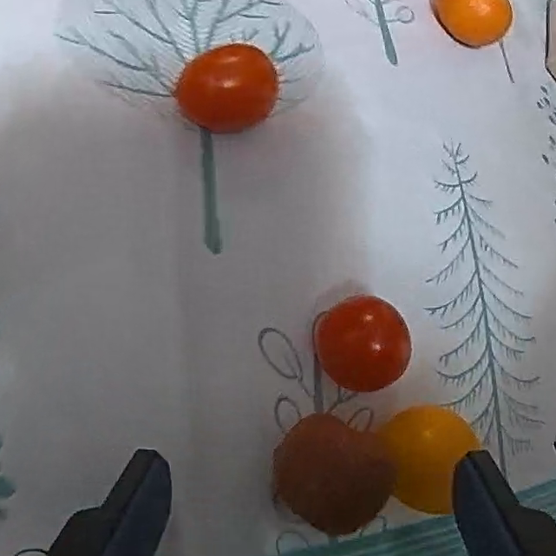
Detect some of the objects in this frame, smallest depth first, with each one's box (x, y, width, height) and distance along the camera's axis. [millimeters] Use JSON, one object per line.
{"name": "brown round fruit", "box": [272, 413, 124, 123], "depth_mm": 127}
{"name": "red cherry tomato", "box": [174, 43, 105, 90], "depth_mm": 139}
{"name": "yellow round fruit", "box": [377, 405, 104, 109], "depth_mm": 145}
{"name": "red cherry tomato", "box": [314, 295, 97, 97], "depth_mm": 145}

